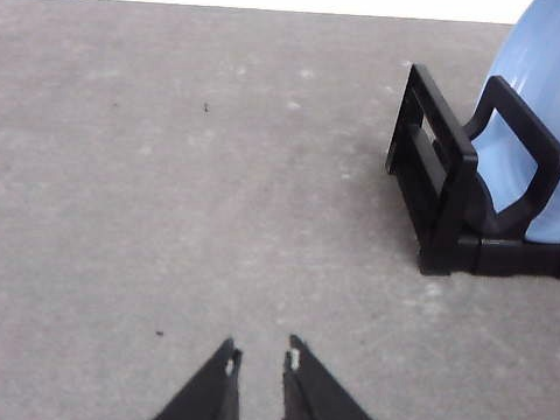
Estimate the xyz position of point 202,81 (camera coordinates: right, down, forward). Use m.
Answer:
(-0.073, -0.122, 0.504)

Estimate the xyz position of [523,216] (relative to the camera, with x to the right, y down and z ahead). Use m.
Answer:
(0.135, 0.004, 0.300)

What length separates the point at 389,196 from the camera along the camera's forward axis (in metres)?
0.374

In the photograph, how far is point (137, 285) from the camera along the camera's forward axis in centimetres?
28.5

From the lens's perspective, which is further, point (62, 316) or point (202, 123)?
point (202, 123)

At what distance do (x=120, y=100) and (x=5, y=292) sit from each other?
0.753 ft

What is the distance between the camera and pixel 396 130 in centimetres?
38.9

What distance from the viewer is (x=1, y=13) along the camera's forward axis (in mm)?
609

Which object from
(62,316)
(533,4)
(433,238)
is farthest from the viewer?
(533,4)

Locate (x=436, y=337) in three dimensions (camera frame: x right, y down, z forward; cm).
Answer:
(8.0, 6.6, 27.3)

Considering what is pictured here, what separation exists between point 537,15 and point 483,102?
7.2cm

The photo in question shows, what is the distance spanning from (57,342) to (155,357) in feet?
0.158

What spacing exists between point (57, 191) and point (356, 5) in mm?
490

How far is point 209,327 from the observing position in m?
0.265

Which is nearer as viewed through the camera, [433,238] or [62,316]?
[62,316]

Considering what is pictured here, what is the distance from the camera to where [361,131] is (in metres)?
0.449

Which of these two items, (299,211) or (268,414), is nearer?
(268,414)

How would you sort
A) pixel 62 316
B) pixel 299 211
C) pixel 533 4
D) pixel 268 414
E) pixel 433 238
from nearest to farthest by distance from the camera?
pixel 268 414, pixel 62 316, pixel 433 238, pixel 299 211, pixel 533 4

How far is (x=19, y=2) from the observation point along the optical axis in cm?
64.4

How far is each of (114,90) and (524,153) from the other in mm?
336

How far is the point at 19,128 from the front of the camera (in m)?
0.407

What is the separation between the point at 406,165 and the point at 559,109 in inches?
4.04

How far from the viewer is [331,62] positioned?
1.852 ft
